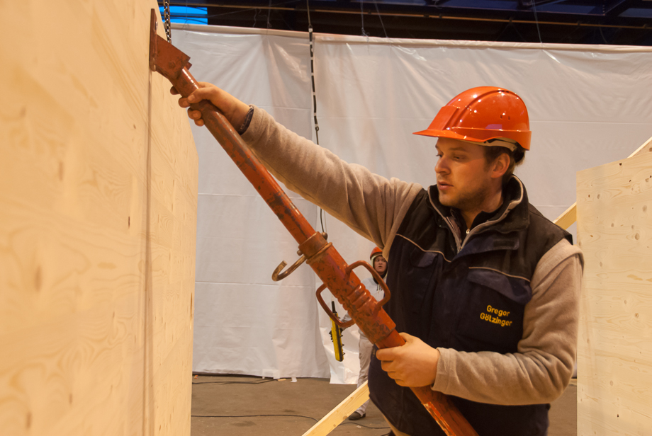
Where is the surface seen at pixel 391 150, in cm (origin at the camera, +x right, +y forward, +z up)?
(64, 428, 66)

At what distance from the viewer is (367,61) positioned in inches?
169

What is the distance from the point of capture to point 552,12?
470cm

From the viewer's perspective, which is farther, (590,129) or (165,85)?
(590,129)

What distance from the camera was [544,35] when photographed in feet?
16.9

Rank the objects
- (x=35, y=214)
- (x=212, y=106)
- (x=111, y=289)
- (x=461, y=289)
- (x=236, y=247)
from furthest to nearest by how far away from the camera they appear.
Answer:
(x=236, y=247)
(x=461, y=289)
(x=212, y=106)
(x=111, y=289)
(x=35, y=214)

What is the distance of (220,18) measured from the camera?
483 cm

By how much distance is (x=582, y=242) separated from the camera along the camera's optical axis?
2229mm

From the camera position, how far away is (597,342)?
2.11m

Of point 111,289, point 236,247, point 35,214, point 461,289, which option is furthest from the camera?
point 236,247

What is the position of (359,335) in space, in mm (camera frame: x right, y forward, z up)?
(315, 4117, -1098)

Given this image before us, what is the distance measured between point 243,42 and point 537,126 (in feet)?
9.77

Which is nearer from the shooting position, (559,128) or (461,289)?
(461,289)

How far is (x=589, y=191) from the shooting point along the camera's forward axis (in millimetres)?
2188

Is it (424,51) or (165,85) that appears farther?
(424,51)

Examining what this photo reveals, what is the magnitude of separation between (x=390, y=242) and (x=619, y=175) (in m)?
1.31

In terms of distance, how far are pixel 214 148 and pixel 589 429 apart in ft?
11.6

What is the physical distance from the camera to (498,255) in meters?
1.24

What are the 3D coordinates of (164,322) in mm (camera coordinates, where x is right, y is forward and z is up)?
(-386, 1050, -249)

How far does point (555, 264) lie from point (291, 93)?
3.50 meters

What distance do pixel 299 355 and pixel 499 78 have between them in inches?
131

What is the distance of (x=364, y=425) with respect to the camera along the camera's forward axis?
10.7 feet

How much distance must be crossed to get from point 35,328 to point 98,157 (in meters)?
0.23
